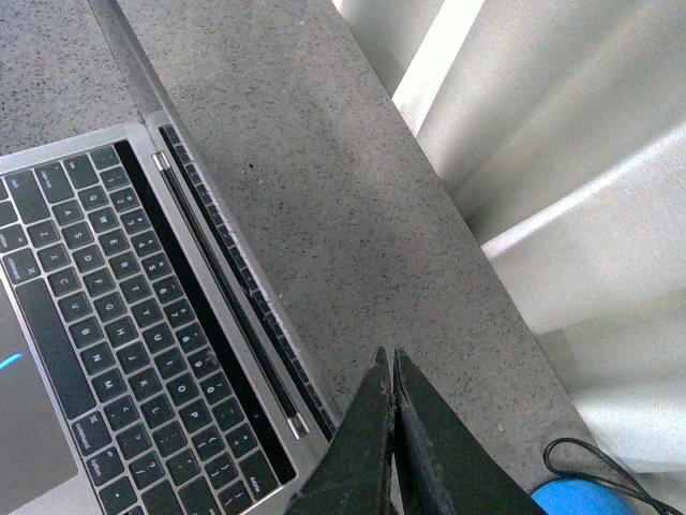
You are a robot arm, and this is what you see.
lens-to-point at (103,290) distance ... 289 millimetres
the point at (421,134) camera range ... 410 millimetres
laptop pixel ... (108,302)
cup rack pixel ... no cup rack in view
